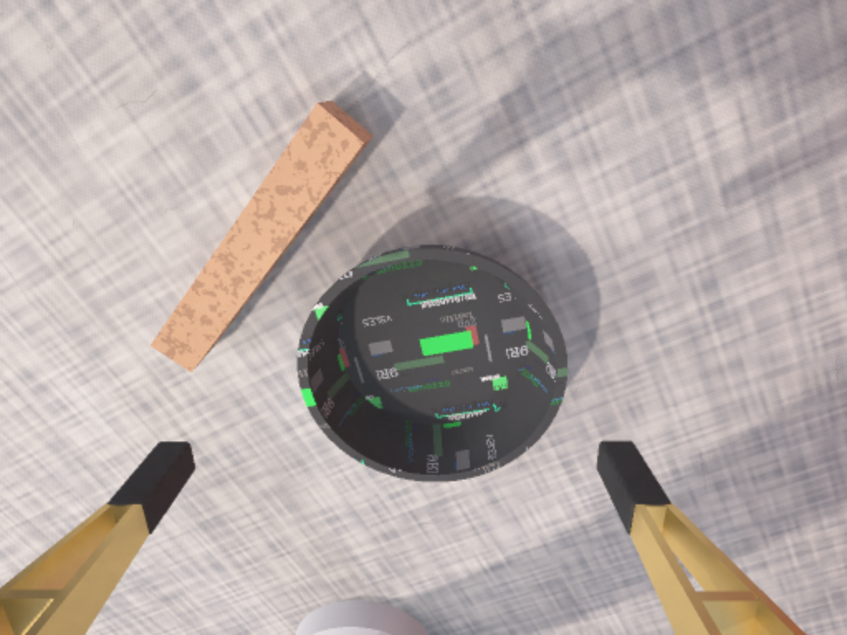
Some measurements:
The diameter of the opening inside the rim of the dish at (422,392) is 10.2 cm.
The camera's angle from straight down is 25 deg.
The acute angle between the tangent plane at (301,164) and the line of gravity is 90 deg.
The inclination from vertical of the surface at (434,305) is 90 deg.
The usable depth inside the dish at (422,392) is 2.7 cm.
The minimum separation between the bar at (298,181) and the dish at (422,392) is 2.2 cm.
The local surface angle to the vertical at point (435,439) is 20 deg.
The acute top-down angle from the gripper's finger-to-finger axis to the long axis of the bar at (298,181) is 49 deg.
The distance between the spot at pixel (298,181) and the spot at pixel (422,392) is 11.3 cm.
